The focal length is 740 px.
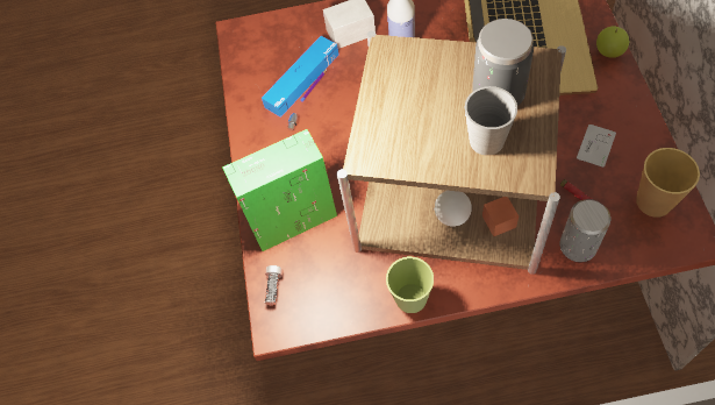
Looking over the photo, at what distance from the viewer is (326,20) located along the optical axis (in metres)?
1.575

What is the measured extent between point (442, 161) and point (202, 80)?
1681mm

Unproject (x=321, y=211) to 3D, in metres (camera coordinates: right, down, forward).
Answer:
(-0.066, 0.016, 1.356)

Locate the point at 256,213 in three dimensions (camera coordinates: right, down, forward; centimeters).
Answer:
(-17.2, 1.9, 125.8)

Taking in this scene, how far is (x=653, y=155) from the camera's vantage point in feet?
4.212

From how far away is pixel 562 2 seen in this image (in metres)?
1.584

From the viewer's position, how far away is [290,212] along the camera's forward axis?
51.46 inches

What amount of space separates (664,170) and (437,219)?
1.368 feet

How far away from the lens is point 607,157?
1.409 m

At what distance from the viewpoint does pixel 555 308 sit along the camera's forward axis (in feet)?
6.934

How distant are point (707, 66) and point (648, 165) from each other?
34.6cm

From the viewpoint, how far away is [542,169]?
109.7cm

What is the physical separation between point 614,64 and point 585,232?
0.473m

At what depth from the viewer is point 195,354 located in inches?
84.37

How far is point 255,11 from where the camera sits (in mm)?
2747

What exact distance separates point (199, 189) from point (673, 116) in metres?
1.442

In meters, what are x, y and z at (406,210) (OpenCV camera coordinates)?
(0.091, 0.014, 1.377)
